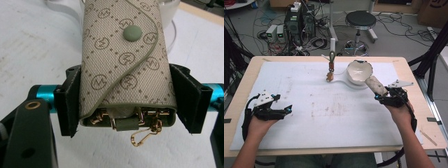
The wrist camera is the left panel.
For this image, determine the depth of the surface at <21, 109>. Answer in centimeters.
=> 6.9 cm.
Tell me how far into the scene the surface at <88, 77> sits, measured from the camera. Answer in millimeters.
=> 95 mm.
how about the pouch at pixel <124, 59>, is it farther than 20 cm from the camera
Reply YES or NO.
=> NO.
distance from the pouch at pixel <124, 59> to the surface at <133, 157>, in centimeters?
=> 11.3 cm.
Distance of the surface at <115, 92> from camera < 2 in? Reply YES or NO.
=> NO.
